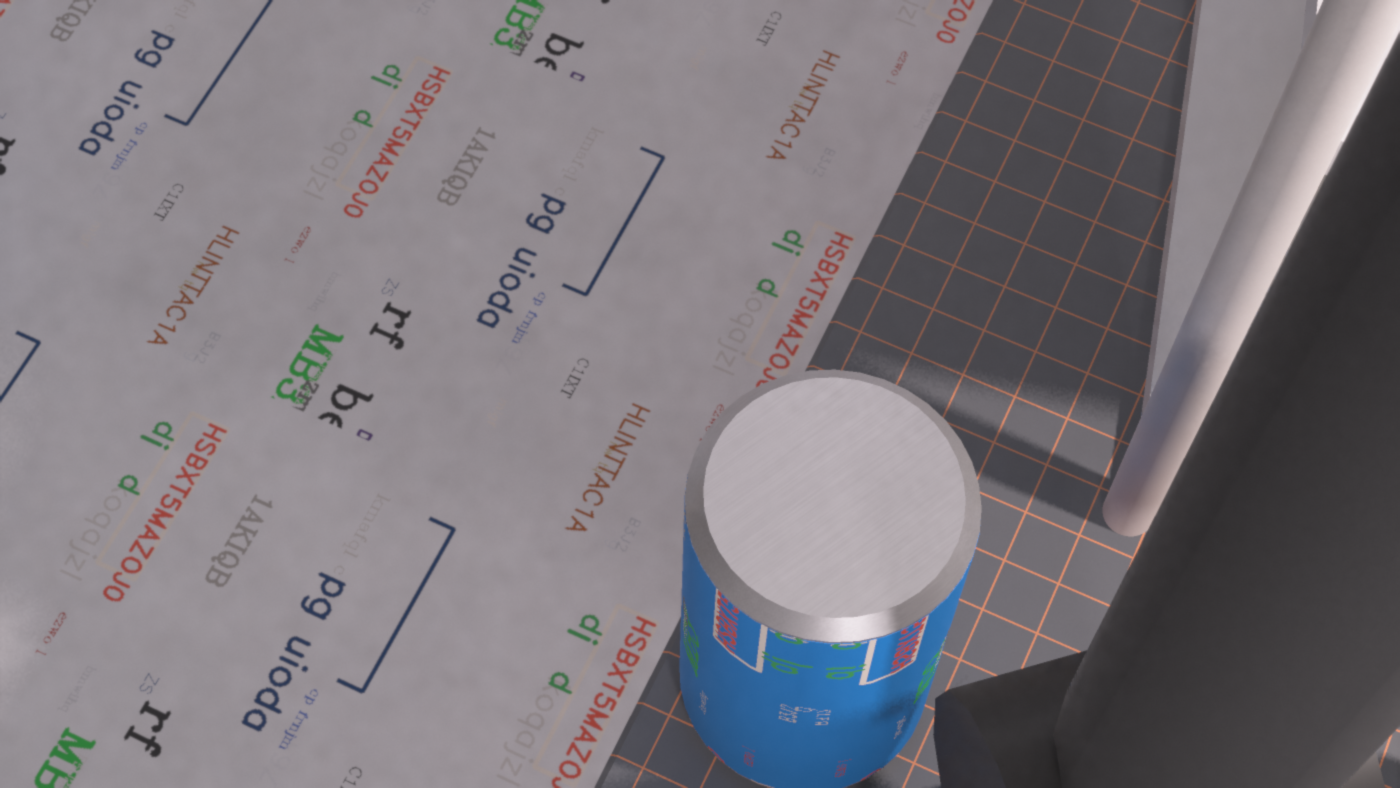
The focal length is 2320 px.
### How far is the point at (975, 513) from where the picture was taken?
That's 0.513 m.

### If I drew a straight line from the can at pixel (821, 575) to the point at (85, 281), how long would it be?
I get 1.036 m.

### Depth to the can at pixel (821, 575), please.
Depth: 0.503 m.

### camera to the point at (39, 426) distance pls
Around 1.403 m.

### Could you estimate how far the point at (1137, 447) is from the camera?
Around 0.599 m.

### In three-dimensional space, how far apart are the point at (966, 613) and the point at (1137, 447)?
approx 0.068 m

### In three-dimensional space, how far apart are the point at (39, 426) and the point at (1263, 118)?
0.919 m or so.

### Depth reading at the point at (815, 780)?
Looks like 0.592 m.

